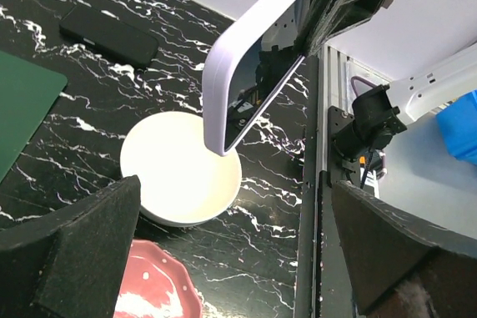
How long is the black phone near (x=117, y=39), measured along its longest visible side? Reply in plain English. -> It's about 15.4 centimetres long.
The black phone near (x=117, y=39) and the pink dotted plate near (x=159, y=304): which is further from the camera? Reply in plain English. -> My answer is the black phone.
